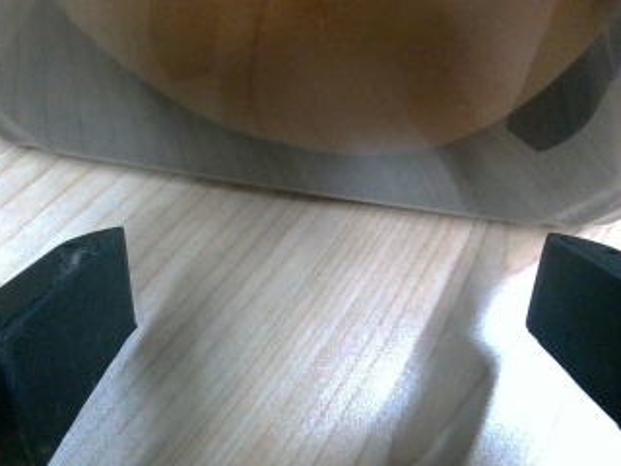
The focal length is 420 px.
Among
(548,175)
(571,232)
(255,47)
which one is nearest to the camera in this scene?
(255,47)

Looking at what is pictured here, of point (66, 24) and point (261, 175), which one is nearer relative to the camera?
point (66, 24)

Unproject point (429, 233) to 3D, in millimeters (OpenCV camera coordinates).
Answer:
(33, 0, 119)

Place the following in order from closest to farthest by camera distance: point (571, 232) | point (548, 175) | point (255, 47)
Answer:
point (255, 47) → point (548, 175) → point (571, 232)

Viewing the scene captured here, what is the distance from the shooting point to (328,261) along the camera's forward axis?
0.370 feet

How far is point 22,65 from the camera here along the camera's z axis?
0.266ft

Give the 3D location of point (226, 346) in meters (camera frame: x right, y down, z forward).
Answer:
(-0.021, 0.028, 0.101)

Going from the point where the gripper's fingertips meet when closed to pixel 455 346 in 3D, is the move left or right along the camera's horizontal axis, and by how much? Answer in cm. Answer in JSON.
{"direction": "right", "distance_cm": 3.2}

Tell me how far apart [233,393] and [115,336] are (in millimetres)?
32

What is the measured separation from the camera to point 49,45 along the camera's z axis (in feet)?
0.246

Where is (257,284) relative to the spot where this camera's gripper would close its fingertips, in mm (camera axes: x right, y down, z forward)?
(-18, 6, -6)

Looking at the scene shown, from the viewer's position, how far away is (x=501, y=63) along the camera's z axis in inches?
2.65

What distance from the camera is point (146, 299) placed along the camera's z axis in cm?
10.4

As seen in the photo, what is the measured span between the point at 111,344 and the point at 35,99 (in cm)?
5.8

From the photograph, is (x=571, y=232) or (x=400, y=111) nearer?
(x=400, y=111)

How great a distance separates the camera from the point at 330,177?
10.7cm

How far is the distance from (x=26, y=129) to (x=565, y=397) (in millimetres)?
151

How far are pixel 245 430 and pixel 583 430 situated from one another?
0.079 meters

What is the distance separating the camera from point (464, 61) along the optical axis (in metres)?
0.068

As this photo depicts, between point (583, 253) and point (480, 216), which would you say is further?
point (480, 216)

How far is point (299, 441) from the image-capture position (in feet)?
0.311

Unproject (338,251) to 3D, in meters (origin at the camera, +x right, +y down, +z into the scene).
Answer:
(0.007, 0.005, 0.114)

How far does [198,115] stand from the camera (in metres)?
0.090

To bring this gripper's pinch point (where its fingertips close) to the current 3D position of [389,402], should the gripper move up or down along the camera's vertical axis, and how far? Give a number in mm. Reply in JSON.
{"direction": "down", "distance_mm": 32}

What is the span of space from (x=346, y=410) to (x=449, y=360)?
0.094 feet

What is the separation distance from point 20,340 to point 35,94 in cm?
6.0

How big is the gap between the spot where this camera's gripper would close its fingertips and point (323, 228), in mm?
9
